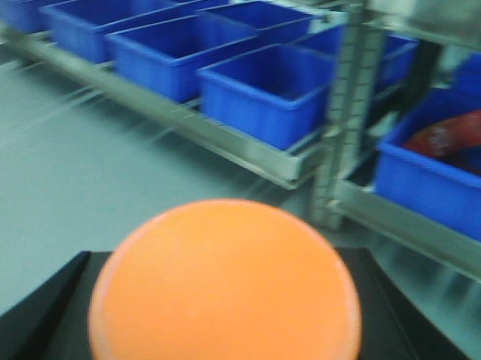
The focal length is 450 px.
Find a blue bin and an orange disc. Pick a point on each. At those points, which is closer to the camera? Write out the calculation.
Blue bin: pixel (273, 83), depth ~ 171.8 cm
Orange disc: pixel (225, 296), depth ~ 8.8 cm
Compare the depths: 8.8 < 171.8
Answer: orange disc
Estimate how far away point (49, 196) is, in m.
1.69
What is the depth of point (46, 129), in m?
2.05
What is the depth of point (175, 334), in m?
0.08
